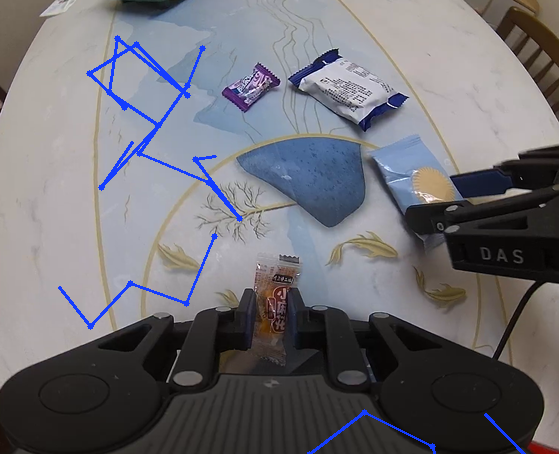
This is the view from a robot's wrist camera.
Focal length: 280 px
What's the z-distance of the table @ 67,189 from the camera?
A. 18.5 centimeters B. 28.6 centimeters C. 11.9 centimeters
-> A. 18.5 centimeters
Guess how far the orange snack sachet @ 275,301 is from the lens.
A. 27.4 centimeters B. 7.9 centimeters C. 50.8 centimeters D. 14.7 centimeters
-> D. 14.7 centimeters
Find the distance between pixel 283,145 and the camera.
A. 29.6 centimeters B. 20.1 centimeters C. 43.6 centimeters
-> B. 20.1 centimeters
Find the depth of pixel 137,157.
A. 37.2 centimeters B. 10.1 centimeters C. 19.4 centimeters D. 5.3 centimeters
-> C. 19.4 centimeters
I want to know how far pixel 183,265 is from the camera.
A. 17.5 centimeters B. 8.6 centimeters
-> A. 17.5 centimeters
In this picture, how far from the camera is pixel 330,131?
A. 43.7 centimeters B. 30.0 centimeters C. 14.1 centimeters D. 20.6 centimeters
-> D. 20.6 centimeters
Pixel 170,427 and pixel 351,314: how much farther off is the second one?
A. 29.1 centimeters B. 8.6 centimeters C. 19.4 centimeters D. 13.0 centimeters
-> D. 13.0 centimeters
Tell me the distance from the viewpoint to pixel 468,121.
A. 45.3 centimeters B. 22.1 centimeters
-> B. 22.1 centimeters
